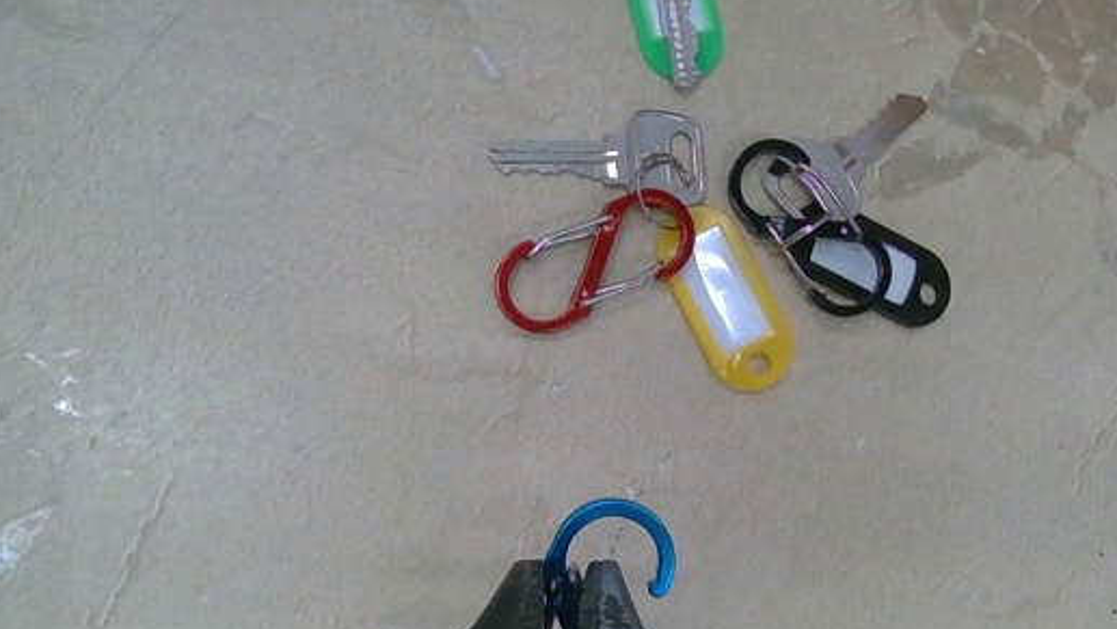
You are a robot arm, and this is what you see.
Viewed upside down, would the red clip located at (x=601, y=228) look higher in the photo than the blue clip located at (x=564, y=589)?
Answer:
No
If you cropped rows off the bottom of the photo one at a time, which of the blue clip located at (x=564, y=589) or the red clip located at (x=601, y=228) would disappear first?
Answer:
The blue clip
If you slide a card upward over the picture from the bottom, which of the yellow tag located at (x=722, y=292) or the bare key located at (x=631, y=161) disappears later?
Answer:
The bare key
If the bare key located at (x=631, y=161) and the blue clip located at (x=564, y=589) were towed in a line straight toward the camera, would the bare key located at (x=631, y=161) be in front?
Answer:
No
